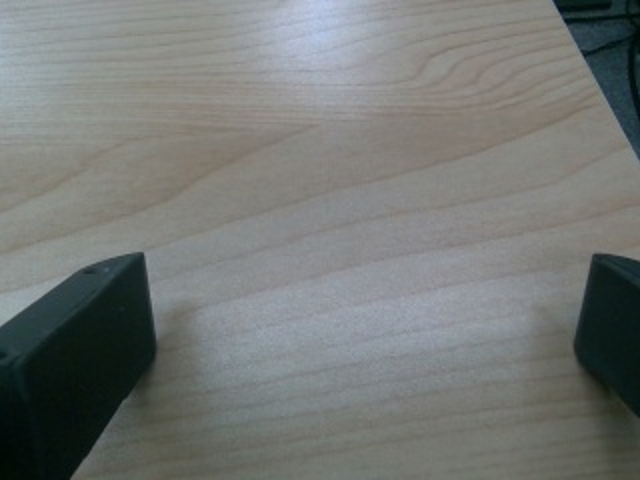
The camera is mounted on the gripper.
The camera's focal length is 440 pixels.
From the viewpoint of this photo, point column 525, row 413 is 90 mm away.
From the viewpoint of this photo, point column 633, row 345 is 70 mm away.
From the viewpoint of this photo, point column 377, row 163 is 119 mm away.
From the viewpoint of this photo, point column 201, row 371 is 95 mm away.
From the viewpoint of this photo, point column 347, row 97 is 130 mm away.
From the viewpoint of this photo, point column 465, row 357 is 95 mm away.
